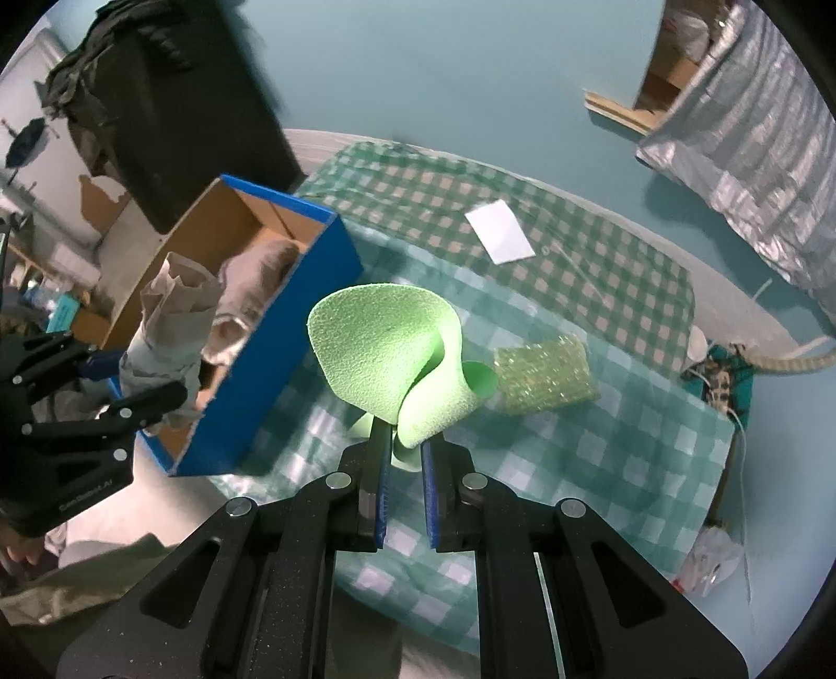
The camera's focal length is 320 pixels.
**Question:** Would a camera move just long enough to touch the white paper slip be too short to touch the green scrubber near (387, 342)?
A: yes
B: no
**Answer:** B

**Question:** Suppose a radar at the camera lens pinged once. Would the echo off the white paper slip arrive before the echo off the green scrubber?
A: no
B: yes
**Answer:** A

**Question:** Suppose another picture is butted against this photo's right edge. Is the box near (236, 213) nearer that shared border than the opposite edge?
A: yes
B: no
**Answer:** B

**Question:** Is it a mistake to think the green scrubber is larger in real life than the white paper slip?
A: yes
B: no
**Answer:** A

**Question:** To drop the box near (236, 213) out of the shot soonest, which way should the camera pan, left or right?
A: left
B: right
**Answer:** B

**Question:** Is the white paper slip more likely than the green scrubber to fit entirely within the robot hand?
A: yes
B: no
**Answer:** B

